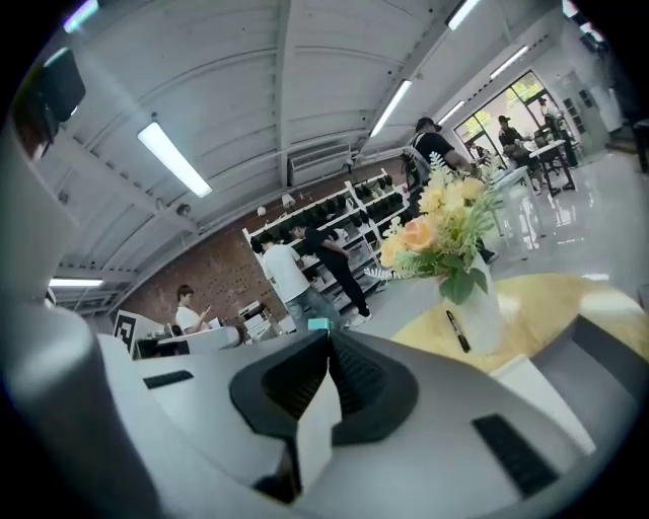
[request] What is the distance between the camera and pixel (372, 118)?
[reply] About 8 feet
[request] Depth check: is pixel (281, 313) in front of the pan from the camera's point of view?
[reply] I can't spot any pan.
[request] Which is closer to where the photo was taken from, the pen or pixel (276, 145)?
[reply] The pen
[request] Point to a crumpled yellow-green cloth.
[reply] I can't see the crumpled yellow-green cloth here.
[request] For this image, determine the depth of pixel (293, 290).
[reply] About 6 feet
